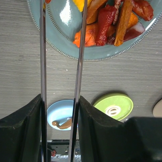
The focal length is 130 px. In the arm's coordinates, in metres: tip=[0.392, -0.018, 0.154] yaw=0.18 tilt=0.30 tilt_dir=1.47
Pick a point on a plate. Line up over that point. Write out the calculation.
Plate: pixel (64, 40)
Spot straight below the gripper: (54, 51)
Error right in the image ≈ 0.018 m
Error up in the image ≈ 0.027 m
Image right, in the arm's axes = (cos(yaw), sin(yaw)) = (cos(0.18), sin(0.18)) = (0.984, 0.179)
Image up, in the arm's axes = (-sin(yaw), cos(yaw)) = (-0.179, 0.984)
Move = error right × image right + error up × image up = 0.018 × (0.984, 0.179) + 0.027 × (-0.179, 0.984) = (0.013, 0.030) m
Goal = tip + move = (0.392, -0.018) + (0.013, 0.030) = (0.405, 0.012) m
Distance to move = √(0.013² + 0.030²) = 0.033 m
Lined up before the move (within 0.02 m)? 0.033 ≥ 0.02, so no
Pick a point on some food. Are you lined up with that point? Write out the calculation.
Food: pixel (105, 23)
Spot straight below the gripper: (54, 51)
Error right in the image ≈ 0.072 m
Error up in the image ≈ 0.061 m
Image right, in the arm's axes = (cos(yaw), sin(yaw)) = (cos(0.18), sin(0.18)) = (0.984, 0.179)
Image up, in the arm's axes = (-sin(yaw), cos(yaw)) = (-0.179, 0.984)
Move = error right × image right + error up × image up = 0.072 × (0.984, 0.179) + 0.061 × (-0.179, 0.984) = (0.060, 0.073) m
Goal = tip + move = (0.392, -0.018) + (0.060, 0.073) = (0.452, 0.055) m
Distance to move = √(0.060² + 0.073²) = 0.094 m
Lined up (within 0.02 m)? 0.094 ≥ 0.02, so no
